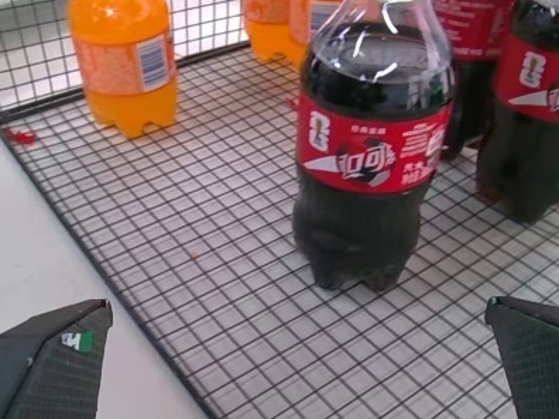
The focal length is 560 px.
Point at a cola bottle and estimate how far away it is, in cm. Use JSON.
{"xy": [370, 113], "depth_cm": 21.1}
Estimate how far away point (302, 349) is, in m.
0.259
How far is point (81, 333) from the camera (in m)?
0.086
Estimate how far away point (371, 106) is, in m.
0.210
